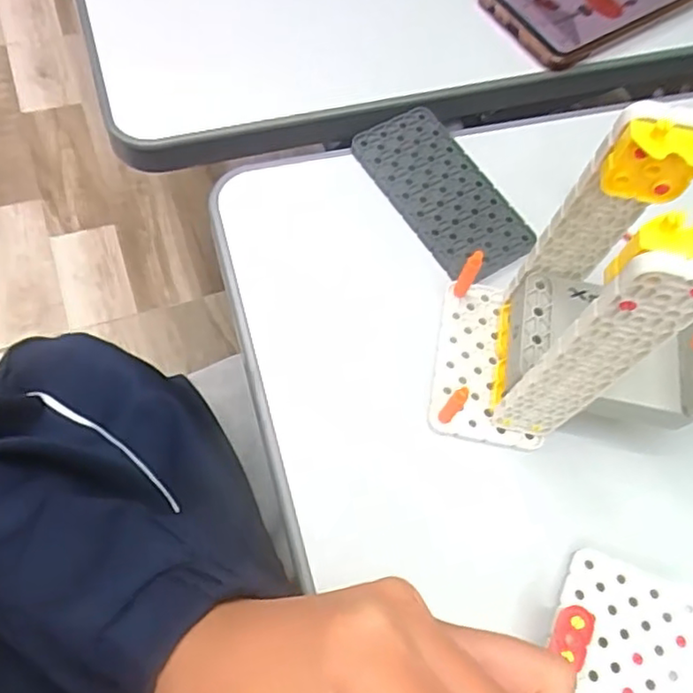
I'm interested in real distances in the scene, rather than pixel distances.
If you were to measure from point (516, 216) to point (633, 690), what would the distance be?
211 mm

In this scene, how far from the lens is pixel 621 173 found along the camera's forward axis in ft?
0.63

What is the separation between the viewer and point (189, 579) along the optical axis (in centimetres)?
21.6

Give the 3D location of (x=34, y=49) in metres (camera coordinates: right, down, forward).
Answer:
(-0.550, -0.524, 1.124)

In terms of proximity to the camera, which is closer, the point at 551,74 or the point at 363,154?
the point at 363,154

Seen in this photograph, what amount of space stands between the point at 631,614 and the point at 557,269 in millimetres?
137

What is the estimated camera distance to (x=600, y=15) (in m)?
0.37

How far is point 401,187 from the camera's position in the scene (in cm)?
32.0

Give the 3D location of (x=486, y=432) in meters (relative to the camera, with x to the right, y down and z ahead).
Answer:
(0.060, 0.037, 0.275)

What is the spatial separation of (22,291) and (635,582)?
939 mm

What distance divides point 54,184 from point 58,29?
0.35 meters

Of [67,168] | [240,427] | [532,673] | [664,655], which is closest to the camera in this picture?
[532,673]

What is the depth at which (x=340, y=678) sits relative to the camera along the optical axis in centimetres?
16.2

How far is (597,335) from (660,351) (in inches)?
2.66

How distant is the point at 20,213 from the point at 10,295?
0.15 metres

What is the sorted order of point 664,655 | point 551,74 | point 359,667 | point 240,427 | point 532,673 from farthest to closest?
point 240,427, point 551,74, point 664,655, point 532,673, point 359,667

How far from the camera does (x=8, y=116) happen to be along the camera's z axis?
1.08 meters

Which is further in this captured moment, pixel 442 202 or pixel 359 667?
pixel 442 202

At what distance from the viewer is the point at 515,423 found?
0.27 meters

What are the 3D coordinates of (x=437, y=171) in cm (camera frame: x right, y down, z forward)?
(4.6, -9.0, 32.6)

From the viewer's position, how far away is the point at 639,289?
17.0 cm

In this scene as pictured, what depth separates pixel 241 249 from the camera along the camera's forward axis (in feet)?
1.12

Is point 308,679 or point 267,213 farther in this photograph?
point 267,213
